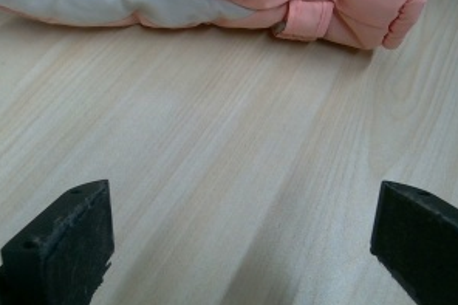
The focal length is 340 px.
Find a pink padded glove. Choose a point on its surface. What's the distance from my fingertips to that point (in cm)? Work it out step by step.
Where the fingertips would meet: pixel (242, 200), depth ≈ 11.4 cm
Pink padded glove: pixel (359, 19), depth ≈ 15.2 cm
Ahead = object depth - fingertip depth = 15.2 - 11.4 = 3.8 cm
Right of the fingertips ≈ 5.7 cm
Down from the fingertips ≈ -8.0 cm
Straight-line distance = √(ahead² + right² + down²) = √(3.8² + 5.7² + (-8.0)²) = 10.5 cm
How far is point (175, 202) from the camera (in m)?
0.13
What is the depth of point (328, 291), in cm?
12.7
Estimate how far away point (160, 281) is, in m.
0.12
